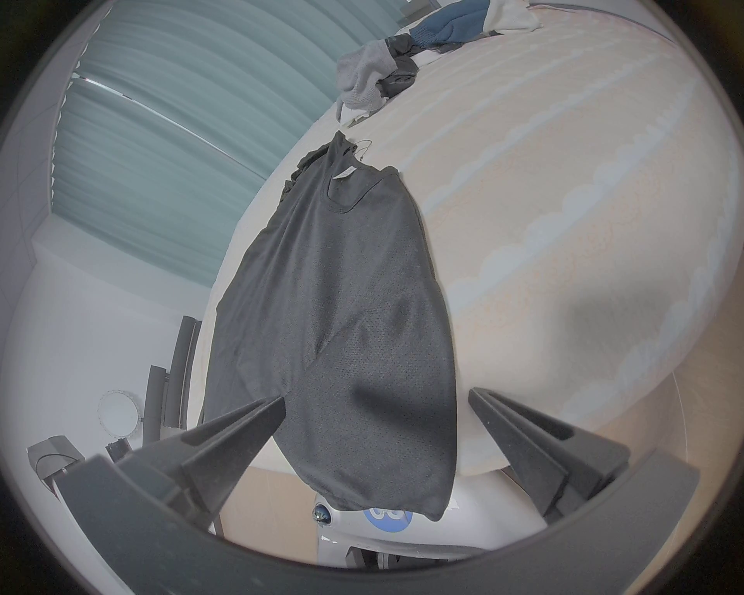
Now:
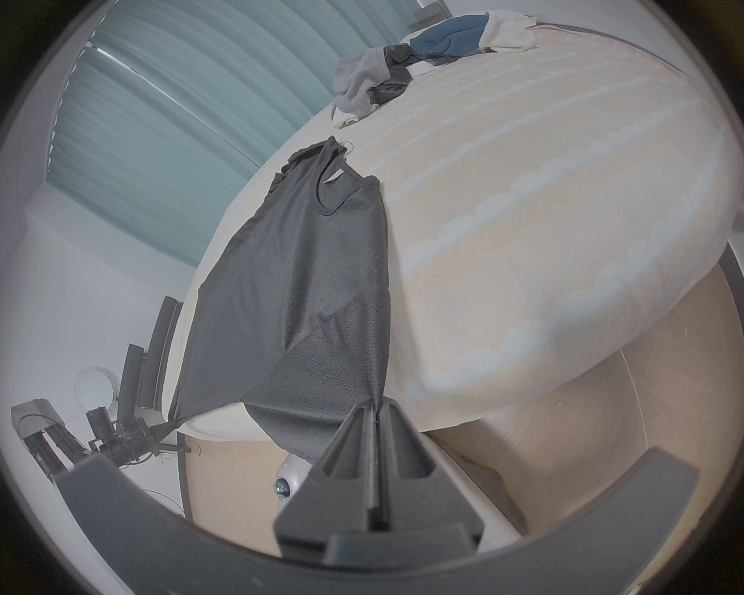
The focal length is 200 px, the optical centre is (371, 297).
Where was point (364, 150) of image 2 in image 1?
[386, 144]
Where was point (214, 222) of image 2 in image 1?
[226, 238]
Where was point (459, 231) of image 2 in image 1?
[545, 232]
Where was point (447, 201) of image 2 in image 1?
[518, 194]
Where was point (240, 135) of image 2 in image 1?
[242, 149]
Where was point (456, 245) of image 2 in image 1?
[546, 251]
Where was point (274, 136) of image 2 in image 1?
[276, 146]
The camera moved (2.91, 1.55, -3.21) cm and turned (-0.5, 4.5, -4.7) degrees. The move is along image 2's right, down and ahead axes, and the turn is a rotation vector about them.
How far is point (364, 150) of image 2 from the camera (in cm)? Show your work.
Match in image 1: (386, 144)
Lens distortion: too large to triangulate
Depth by eye ≈ 24.9 cm
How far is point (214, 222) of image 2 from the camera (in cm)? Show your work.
Match in image 1: (226, 238)
Lens distortion: too large to triangulate
Depth by eye ≈ 162.0 cm
